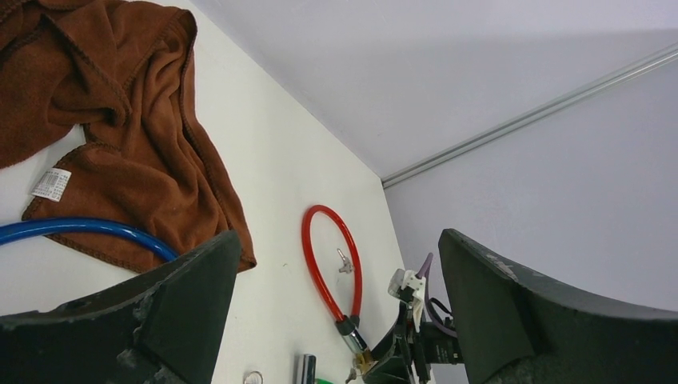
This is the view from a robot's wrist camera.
**How much farther forward along the approach axis is the brown cloth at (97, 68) than the fingertips? Measure in inches. Return JSON.**
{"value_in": 6.8}

**The brown cloth, left of the hand or right of it? Return JSON.**
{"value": "left"}

